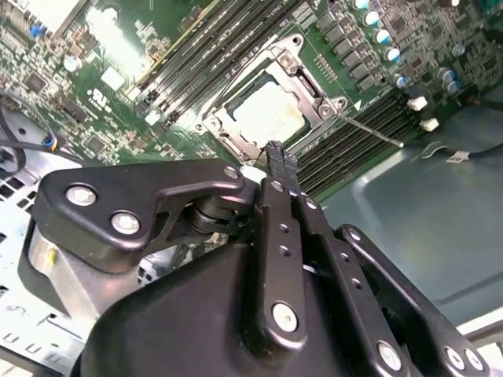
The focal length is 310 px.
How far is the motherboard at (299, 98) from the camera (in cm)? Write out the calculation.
Real span ≈ 32.8 cm
Opposite edges: (23, 98), (462, 98)
Span in the image = 462 - 23 = 439 px
Distance = focal length * real span / span in the image = 310 * 32.8 / 439 = 23.2 cm
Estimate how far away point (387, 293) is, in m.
0.102
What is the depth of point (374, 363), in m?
0.061
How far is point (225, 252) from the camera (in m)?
0.082
